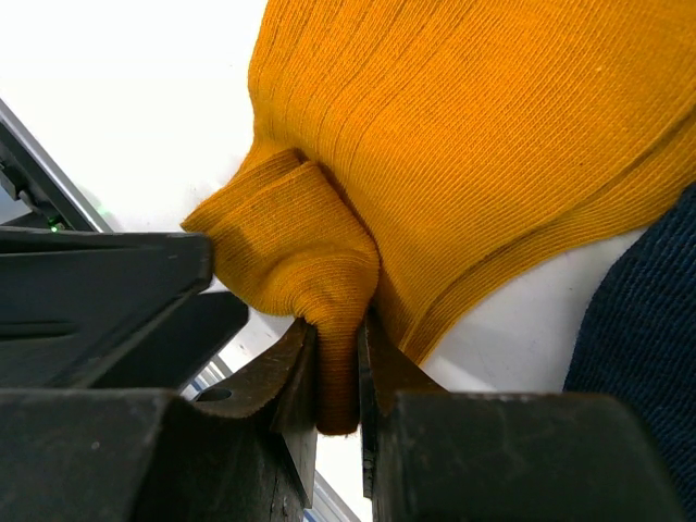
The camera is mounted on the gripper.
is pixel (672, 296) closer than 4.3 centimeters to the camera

No.

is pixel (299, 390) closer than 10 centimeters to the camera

Yes.

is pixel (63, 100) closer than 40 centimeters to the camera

Yes.

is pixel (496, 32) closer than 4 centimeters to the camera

No.

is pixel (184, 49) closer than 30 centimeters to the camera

Yes.

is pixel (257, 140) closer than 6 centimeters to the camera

No.

